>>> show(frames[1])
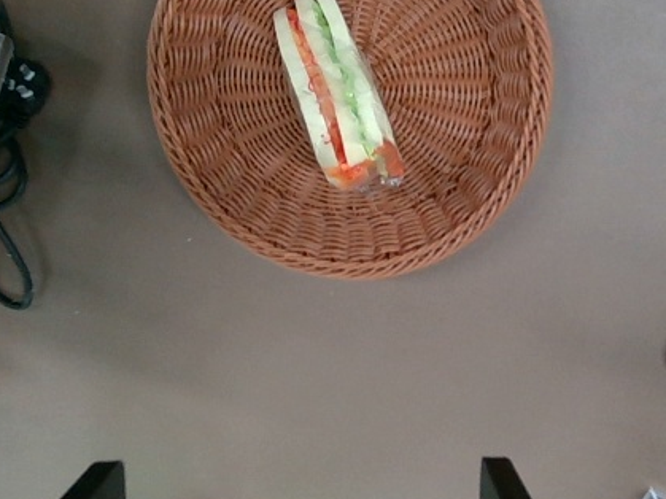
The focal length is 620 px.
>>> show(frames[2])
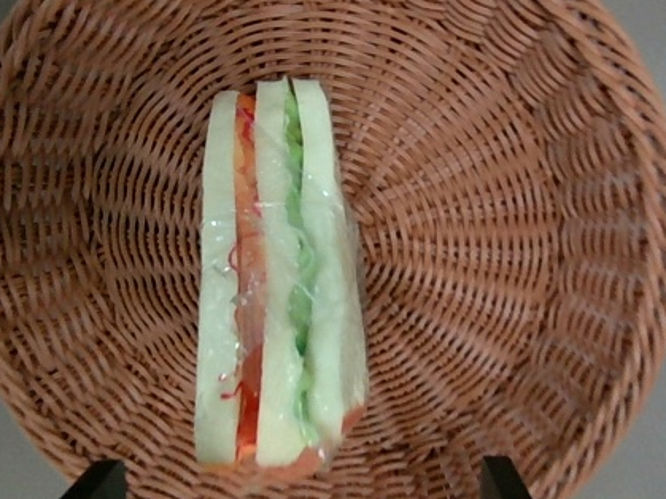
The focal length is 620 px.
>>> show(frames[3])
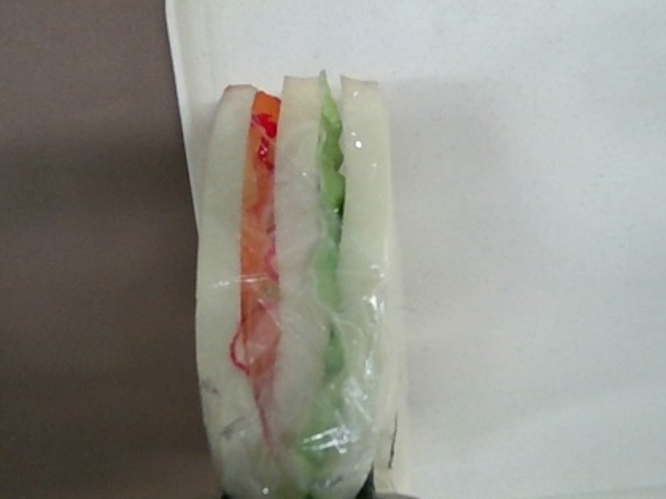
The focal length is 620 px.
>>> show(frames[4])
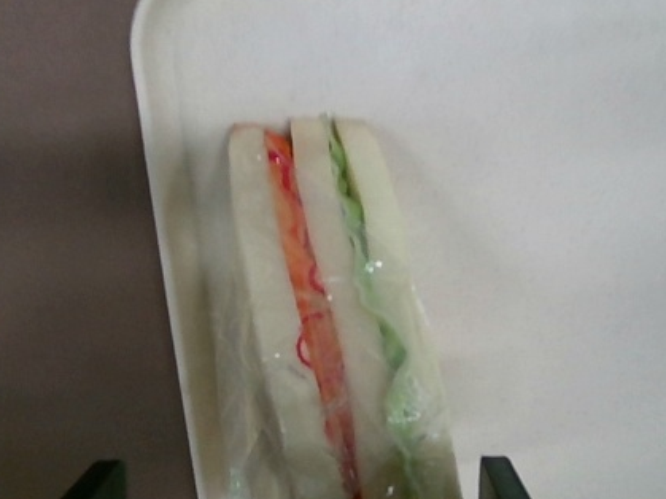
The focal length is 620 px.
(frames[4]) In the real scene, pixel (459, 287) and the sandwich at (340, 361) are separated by 8.6cm, point to point.
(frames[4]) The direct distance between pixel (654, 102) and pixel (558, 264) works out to 6.8cm.
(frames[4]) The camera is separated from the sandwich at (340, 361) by 15.9cm.
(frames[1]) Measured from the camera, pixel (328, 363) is 58.8cm away.
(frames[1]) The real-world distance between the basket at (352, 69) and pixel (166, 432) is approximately 42.3cm.
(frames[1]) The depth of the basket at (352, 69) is 40.8cm.
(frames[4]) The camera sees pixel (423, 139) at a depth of 21.4cm.
